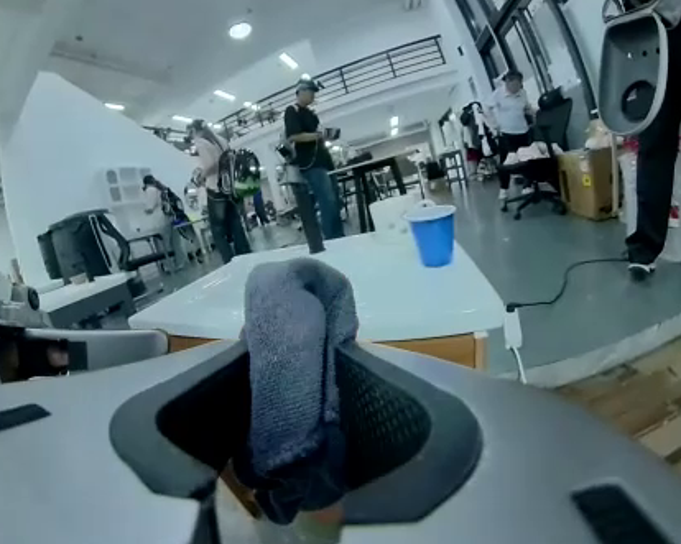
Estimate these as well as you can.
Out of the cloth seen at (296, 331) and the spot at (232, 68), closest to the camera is the cloth seen at (296, 331).
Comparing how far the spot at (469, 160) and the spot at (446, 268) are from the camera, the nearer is the spot at (446, 268).
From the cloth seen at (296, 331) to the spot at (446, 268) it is 1 foot.
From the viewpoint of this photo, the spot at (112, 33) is 7 feet away.
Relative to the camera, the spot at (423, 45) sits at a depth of 13 feet.
